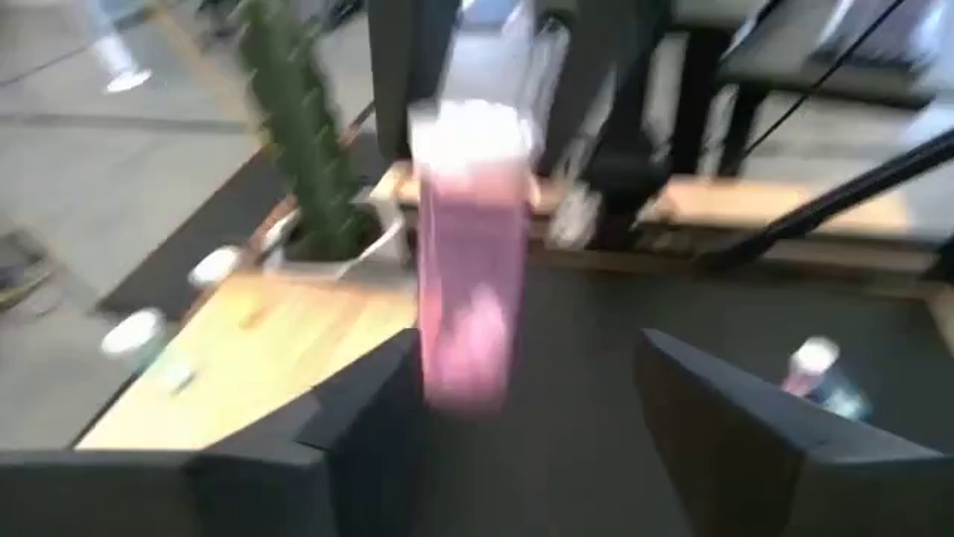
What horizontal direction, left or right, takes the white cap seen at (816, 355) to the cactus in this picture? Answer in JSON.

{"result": "left"}

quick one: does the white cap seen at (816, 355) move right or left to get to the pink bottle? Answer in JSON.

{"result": "left"}

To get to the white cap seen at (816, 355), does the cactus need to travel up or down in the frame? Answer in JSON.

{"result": "down"}

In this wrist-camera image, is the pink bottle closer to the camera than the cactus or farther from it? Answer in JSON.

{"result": "closer"}

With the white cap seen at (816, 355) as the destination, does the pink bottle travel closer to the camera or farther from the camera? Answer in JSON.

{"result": "farther"}

